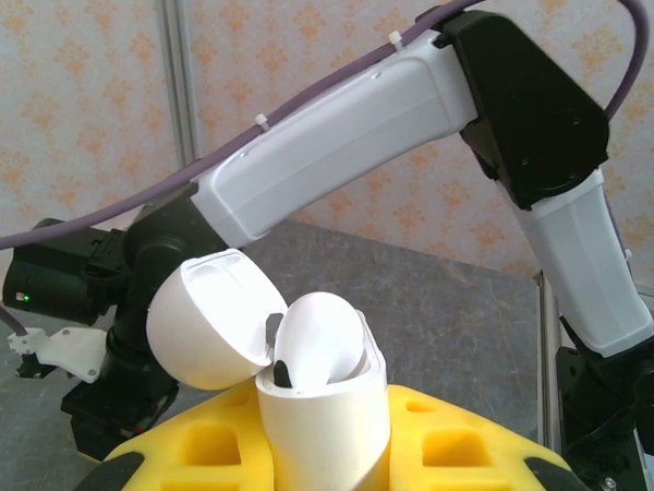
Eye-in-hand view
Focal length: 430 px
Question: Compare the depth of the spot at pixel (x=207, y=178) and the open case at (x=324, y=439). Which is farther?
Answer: spot at pixel (x=207, y=178)

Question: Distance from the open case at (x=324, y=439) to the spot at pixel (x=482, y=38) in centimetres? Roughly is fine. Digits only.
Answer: 22

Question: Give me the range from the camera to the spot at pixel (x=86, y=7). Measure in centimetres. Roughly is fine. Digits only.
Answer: 64

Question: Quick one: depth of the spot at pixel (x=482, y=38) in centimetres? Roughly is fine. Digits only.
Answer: 22

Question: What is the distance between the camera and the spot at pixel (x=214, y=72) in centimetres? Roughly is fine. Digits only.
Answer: 81

